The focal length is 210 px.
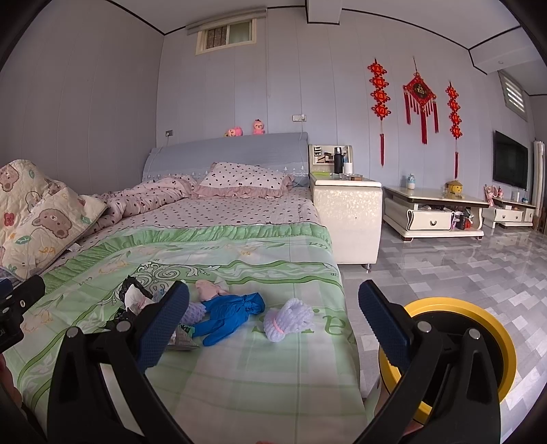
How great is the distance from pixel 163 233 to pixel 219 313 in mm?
668

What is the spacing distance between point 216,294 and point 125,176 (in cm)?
235.7

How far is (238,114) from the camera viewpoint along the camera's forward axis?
226.6 cm

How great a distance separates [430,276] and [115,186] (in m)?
3.040

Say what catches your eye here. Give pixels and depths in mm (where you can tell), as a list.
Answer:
- blue glove [229,315]: 320 mm
- yellow-rimmed trash bin [479,314]
- tiled floor [461,273]
- white nightstand [347,212]: 1264 mm

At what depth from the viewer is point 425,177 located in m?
2.147

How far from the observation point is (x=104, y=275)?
467 mm

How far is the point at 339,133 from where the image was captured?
2.184 meters

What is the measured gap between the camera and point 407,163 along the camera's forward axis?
2148mm

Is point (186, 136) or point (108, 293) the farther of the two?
point (186, 136)

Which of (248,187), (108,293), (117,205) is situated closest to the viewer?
(108,293)

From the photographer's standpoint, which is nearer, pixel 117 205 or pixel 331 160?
pixel 117 205

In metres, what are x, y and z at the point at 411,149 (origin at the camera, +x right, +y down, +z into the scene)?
(1.687, -0.901, 2.086)

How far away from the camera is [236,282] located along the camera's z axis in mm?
468

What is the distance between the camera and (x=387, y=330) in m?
0.073

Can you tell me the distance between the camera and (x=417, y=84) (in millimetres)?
1803

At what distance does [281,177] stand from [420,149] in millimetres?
1876

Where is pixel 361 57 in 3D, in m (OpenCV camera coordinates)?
(1.074, -2.044, 1.838)
